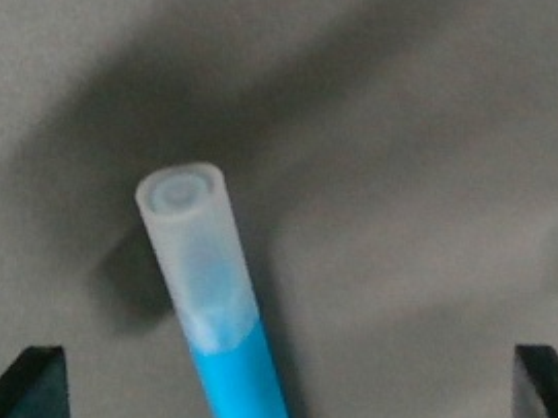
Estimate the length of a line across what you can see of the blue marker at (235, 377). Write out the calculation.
Actual size ≈ 1.4 cm
Edges: (204, 386), (273, 367)
Apparent size = √((273 - 204)² + (386 - 367)²) = 72 px
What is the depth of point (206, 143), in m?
0.14
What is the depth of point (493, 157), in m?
0.15
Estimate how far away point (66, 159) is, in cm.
13.6
